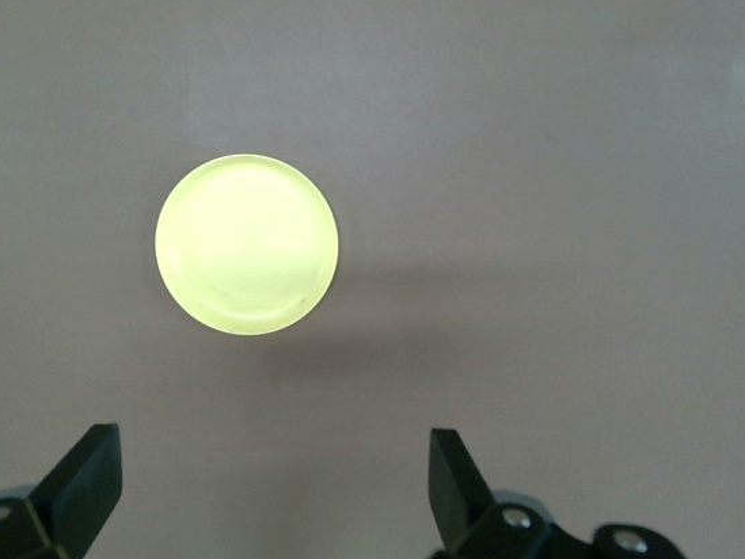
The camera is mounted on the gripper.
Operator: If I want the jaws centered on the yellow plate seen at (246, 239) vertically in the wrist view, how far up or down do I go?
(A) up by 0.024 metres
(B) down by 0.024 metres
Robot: (A)
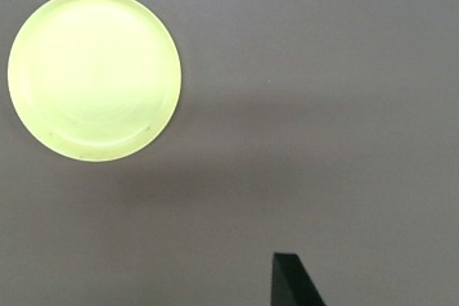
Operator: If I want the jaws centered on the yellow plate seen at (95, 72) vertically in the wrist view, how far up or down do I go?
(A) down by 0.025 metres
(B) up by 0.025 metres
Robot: (B)
